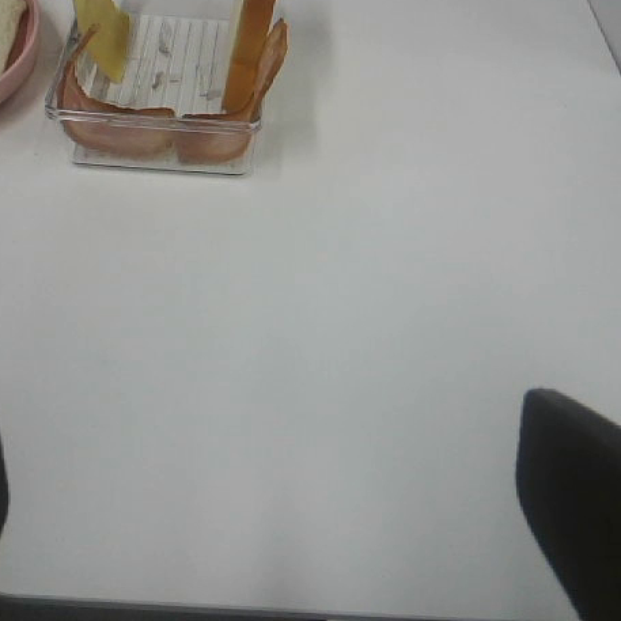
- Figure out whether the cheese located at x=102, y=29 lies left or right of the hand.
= left
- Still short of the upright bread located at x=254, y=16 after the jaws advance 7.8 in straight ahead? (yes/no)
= Yes
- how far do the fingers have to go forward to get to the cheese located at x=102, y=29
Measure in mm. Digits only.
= 418
